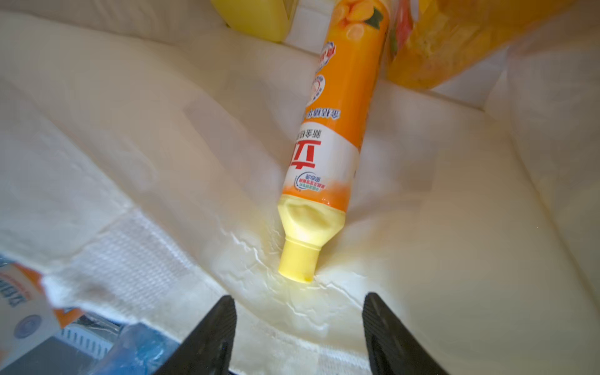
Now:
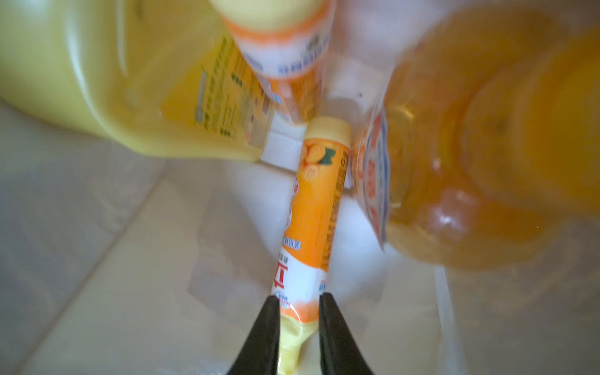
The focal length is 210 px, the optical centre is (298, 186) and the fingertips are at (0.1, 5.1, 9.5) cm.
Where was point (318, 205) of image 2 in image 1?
[362, 69]
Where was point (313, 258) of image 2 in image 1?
[353, 133]
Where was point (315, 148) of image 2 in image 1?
[361, 5]
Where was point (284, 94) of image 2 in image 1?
out of view
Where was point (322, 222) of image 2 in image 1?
[365, 93]
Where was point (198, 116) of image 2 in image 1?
out of view
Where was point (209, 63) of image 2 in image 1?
out of view
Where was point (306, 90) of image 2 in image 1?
out of view
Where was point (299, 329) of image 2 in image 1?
[332, 220]
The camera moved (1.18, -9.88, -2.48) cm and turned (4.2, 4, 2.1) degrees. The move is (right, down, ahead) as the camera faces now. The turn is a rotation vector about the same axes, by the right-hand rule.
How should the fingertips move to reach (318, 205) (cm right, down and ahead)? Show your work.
Same point in image 1: (362, 69)
Lens distortion: small
Without the rotation = (362, 69) rotated by (-4.2, -4, -2.1) degrees = (340, 88)
Disparity in y = 88 - 205 = -117 px
Pixels from centre = 88 - 186 = -98 px
Depth = (focal length × move down - pixels from centre × move ahead) / disparity = (210 × (-9.88) - (-98) × (-2.48)) / (-117) = (-2074.8 - 243.04) / (-117) = -2317.84 / (-117) = 19.8 cm
Right of the camera ≈ 1.8 cm
Down from the camera ≈ 1.6 cm
From the fingertips = (right, down, depth) - fingertips = (1.8, 1.6, 19.8) - (0.1, 5.1, 9.5) = (1.7, -3.5, 10.3) cm
Is that point where the fingertips would close? no
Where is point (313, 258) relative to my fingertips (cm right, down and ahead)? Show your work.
Same point in image 1: (353, 133)
Lens distortion: small
Without the rotation = (353, 133) rotated by (-4.2, -4, -2.1) degrees = (335, 148)
Disparity in y = 148 - 258 = -110 px
Pixels from centre = 148 - 186 = -38 px
Depth = (focal length × move down - pixels from centre × move ahead) / disparity = (210 × (-9.88) - (-38) × (-2.48)) / (-110) = (-2074.8 - 94.24) / (-110) = -2169.04 / (-110) = 19.7 cm
Right of the camera ≈ 1.4 cm
Down from the camera ≈ 6.3 cm
From the fingertips = (right, down, depth) - fingertips = (1.4, 6.3, 19.7) - (0.1, 5.1, 9.5) = (1.3, 1.2, 10.2) cm
Is that point where the fingertips would close? no
